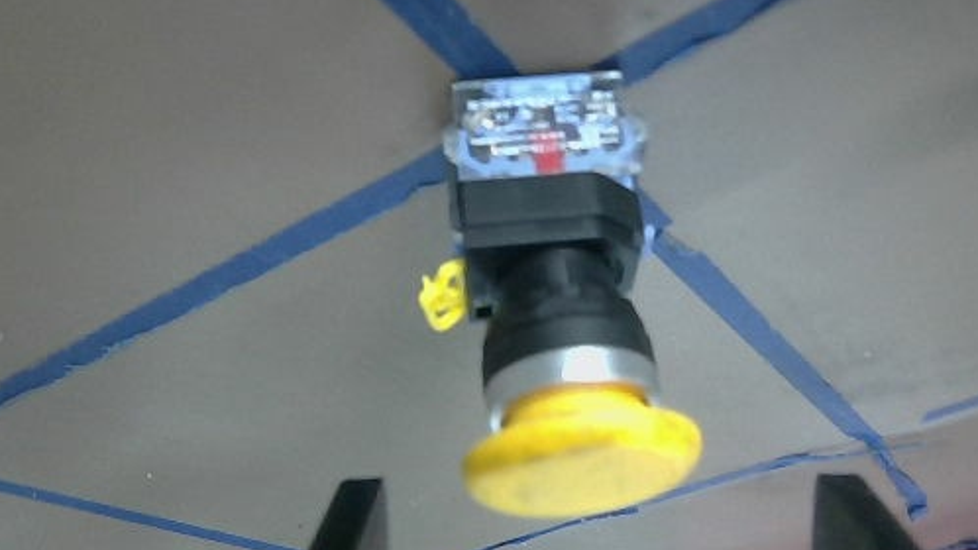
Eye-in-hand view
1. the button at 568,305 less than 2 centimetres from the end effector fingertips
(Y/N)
N
